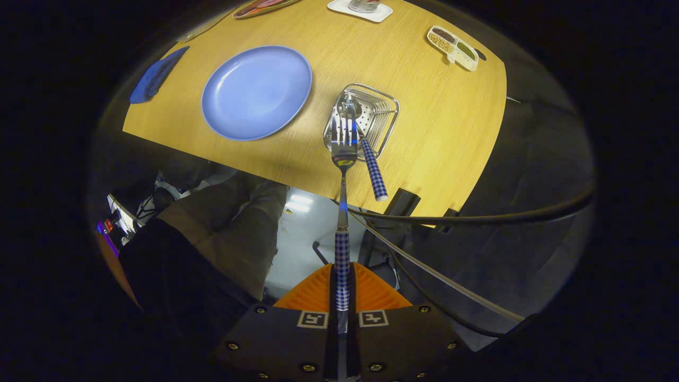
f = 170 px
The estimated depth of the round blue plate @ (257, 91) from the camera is 217 mm.
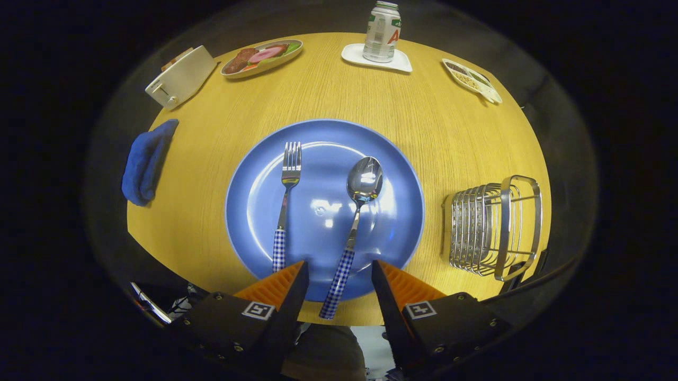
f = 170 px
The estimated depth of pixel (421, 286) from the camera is 93 mm.
